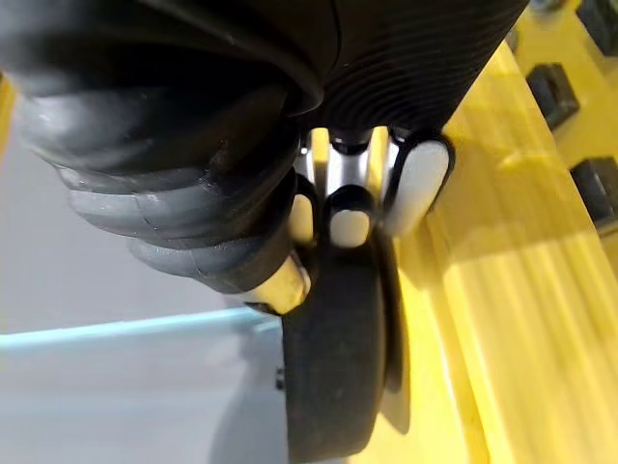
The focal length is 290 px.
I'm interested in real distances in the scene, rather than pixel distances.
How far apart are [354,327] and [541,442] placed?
9.7 centimetres

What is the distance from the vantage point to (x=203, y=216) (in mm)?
63

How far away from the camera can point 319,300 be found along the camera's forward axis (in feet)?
0.473

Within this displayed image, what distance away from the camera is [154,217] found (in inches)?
2.45

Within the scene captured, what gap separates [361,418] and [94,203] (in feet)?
0.519

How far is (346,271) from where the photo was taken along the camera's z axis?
151 millimetres

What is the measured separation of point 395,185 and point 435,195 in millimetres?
21

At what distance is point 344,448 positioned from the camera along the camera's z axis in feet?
0.493

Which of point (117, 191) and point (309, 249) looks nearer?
point (117, 191)

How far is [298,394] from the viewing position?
0.140m

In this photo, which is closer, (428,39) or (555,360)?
(428,39)

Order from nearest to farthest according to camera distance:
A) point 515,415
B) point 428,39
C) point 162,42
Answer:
point 162,42
point 428,39
point 515,415

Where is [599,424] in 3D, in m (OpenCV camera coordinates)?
(0.138, 0.084, 0.131)

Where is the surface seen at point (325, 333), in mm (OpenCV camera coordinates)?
(12, 44, 144)

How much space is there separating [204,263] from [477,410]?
0.148 m

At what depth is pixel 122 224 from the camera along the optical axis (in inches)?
2.56

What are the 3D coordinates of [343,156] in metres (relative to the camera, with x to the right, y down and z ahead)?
(0.018, -0.038, 0.126)

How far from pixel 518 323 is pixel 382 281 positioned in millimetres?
69

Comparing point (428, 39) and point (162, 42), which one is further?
point (428, 39)

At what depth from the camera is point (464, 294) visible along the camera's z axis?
0.501ft

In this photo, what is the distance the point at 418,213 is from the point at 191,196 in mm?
102

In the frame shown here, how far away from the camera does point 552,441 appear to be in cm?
13.2

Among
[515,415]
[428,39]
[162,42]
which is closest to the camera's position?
[162,42]
